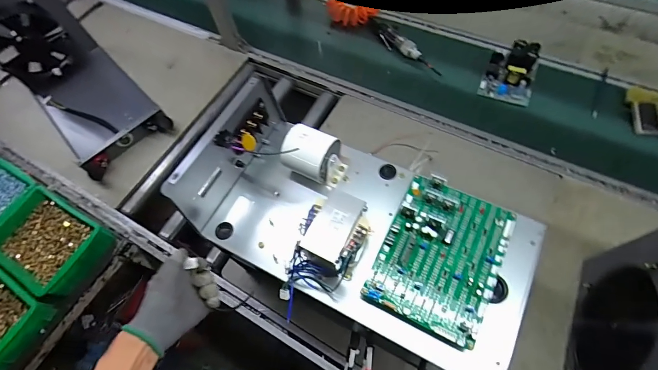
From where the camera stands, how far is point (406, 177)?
0.57 meters

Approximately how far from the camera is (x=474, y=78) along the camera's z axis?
0.94 m

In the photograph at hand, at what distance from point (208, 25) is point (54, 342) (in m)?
1.02

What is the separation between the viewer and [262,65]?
107.4 cm

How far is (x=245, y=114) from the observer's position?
1.769ft

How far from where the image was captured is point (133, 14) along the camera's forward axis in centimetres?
119.0

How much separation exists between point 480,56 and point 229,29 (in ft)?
2.42

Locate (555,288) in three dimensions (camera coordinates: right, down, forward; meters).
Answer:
(0.465, 0.213, 0.697)

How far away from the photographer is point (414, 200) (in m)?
0.54

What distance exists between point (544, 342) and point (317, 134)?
59.4 centimetres

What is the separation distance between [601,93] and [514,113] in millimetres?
232

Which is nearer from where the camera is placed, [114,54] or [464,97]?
[464,97]

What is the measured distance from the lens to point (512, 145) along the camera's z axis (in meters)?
0.87

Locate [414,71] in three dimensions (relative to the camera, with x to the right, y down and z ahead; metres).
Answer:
(0.250, -0.332, 0.991)

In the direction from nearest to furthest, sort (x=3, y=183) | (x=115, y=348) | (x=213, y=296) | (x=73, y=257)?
1. (x=115, y=348)
2. (x=213, y=296)
3. (x=73, y=257)
4. (x=3, y=183)

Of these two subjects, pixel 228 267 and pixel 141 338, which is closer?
pixel 141 338

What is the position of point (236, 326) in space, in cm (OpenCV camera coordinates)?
(-38.3, 58.5, 140.9)

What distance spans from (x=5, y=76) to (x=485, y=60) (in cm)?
152.1

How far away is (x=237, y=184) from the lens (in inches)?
23.73

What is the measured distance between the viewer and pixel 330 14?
3.583 ft

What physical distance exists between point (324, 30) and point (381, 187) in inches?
29.42

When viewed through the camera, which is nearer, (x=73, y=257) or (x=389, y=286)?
(x=389, y=286)

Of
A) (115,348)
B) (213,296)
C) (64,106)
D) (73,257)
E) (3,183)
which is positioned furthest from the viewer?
(64,106)
